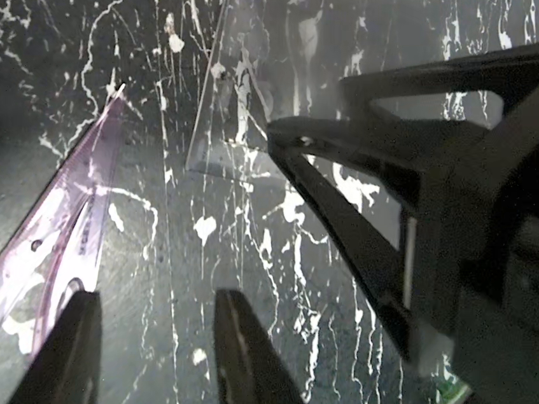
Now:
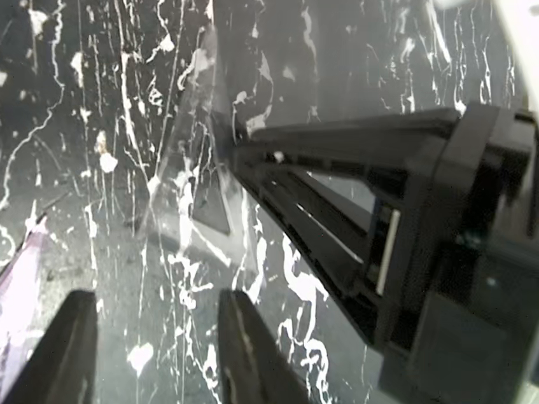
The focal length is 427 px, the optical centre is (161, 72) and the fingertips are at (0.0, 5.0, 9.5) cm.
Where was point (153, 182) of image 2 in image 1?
[216, 68]
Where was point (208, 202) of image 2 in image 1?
[264, 93]
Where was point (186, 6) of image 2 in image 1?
out of view
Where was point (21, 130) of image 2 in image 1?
[101, 1]
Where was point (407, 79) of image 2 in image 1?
[452, 3]
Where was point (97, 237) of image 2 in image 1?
[166, 111]
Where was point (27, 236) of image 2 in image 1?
[108, 100]
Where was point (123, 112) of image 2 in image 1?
out of view
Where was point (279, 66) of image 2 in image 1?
out of view
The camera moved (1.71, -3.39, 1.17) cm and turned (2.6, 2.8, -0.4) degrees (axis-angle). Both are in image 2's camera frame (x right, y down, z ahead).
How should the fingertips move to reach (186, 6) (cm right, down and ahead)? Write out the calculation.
Match in image 1: out of view, so can't triangulate
Estimated depth ~ 17.7 cm
Right of the camera = (x - centre x) * depth / focal length = (186 - 161) * 17.7 / 427 = 1.0 cm
Down from the camera = (y - centre y) * depth / focal length = (6 - 72) * 17.7 / 427 = -2.7 cm
From the fingertips = (right, down, depth) - fingertips = (1.0, -2.7, 17.7) - (0.0, 5.0, 9.5) = (1.0, -7.7, 8.2) cm
Between the fingers? no
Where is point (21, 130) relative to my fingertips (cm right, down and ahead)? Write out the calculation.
Match in image 1: (101, 1)
Lens distortion: small, but non-square pixels can throw off triangulation
Estimated depth ~ 13.7 cm
Right of the camera ~ -4.5 cm
Down from the camera ~ 1.7 cm
From the fingertips = (right, down, depth) - fingertips = (-4.5, 1.7, 13.7) - (0.0, 5.0, 9.5) = (-4.5, -3.3, 4.2) cm
Between the fingers? no
